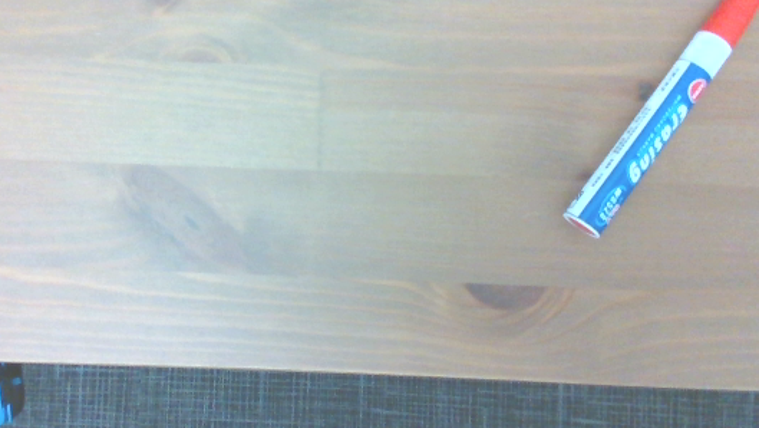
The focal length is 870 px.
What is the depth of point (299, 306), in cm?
36.7
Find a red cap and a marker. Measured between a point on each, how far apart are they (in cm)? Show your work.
Red cap: pixel (732, 17), depth ≈ 35.5 cm
Marker: pixel (699, 62), depth ≈ 35.3 cm
Difference in the image plane ≈ 2.3 cm
Depth difference = 35.5 - 35.3 = 0.2 cm
Distance = √(difference in the image plane² + depth difference²) = √(2.3² + 0.2²) = 2.3 cm
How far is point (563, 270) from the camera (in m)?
0.366
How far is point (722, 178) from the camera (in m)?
0.368
